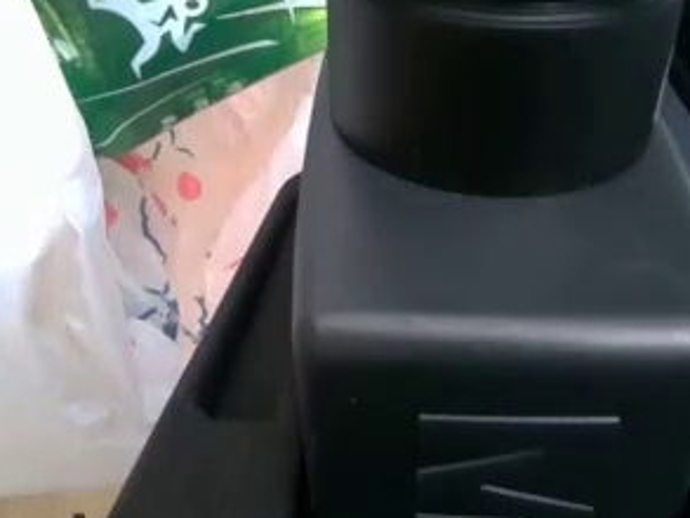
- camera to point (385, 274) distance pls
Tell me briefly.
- The depth is 6.3 centimetres.
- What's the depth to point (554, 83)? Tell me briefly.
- Point (554, 83) sits about 6.2 centimetres away.
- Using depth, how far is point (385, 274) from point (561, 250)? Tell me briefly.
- About 1.5 centimetres, straight-line.
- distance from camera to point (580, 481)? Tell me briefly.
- Close to 6.7 centimetres.
